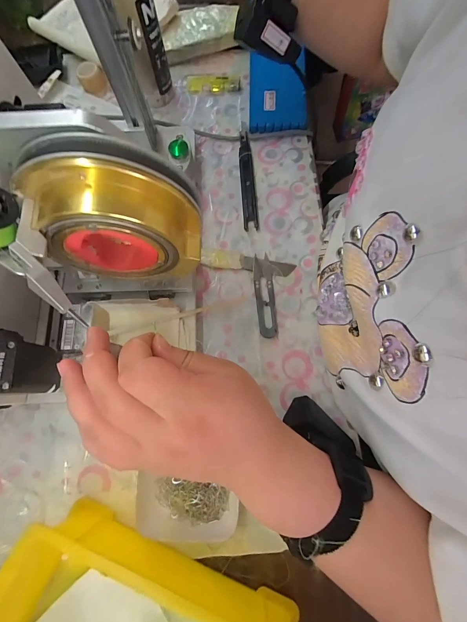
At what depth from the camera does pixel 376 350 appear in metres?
0.229

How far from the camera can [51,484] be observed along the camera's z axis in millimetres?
297

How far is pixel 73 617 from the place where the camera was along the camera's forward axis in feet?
0.850

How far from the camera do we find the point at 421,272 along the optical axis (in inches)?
8.01

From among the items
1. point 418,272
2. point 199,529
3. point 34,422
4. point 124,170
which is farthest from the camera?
point 34,422

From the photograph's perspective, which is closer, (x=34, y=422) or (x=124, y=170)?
(x=124, y=170)

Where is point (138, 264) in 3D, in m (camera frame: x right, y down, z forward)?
(-0.074, -0.036, 0.225)

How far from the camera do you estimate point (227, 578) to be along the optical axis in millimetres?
264

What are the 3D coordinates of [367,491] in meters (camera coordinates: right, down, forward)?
(0.097, 0.131, 0.210)

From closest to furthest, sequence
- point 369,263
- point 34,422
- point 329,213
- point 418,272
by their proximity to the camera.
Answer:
1. point 418,272
2. point 369,263
3. point 34,422
4. point 329,213

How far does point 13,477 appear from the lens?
29.8cm

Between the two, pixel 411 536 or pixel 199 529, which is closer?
pixel 411 536

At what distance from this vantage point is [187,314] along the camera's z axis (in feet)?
1.013

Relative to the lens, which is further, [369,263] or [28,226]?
[369,263]

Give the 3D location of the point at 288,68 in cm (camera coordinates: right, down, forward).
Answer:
(7.4, -32.6, 38.9)

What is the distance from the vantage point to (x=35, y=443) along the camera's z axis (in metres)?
0.307

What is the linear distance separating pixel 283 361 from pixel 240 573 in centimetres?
20.3

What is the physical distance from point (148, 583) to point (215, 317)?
0.232 metres

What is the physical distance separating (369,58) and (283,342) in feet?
1.150

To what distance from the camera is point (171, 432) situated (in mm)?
150

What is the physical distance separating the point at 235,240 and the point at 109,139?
21.8cm

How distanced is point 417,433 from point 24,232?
0.274 metres

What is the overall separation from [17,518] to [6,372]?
0.581 feet
